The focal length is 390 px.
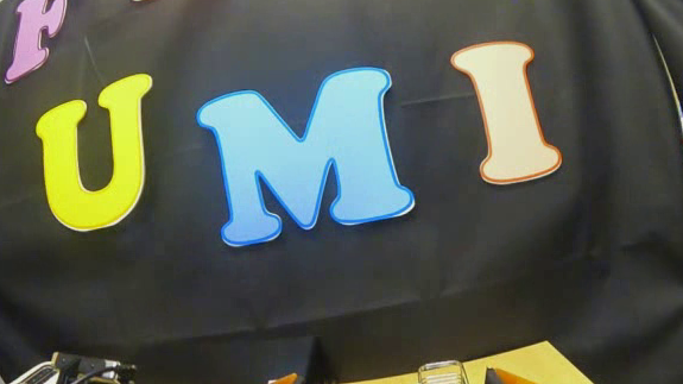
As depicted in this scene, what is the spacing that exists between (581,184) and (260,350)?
70.9 centimetres

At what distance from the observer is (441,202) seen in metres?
0.690

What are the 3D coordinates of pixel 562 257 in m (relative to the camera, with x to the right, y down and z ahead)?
(0.454, 0.148, 0.692)

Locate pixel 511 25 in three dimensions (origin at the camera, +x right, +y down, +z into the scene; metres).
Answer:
(0.340, -0.404, 0.683)

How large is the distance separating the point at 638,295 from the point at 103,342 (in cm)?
122.8

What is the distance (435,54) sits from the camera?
0.687 meters

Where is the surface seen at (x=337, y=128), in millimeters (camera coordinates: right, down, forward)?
(-8, -129, 687)

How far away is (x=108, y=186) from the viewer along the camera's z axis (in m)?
0.684

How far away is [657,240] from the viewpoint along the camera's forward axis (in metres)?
0.664

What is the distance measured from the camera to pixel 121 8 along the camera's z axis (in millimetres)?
689

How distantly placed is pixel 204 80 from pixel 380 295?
574 millimetres

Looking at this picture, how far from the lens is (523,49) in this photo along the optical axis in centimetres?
67.9

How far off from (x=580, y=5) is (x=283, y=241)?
87.8cm

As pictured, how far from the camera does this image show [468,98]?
687mm

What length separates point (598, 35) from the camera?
66.5 cm

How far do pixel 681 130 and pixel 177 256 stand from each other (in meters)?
1.169

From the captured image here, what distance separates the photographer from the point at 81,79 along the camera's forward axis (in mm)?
689

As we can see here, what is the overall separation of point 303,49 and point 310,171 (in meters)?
0.267
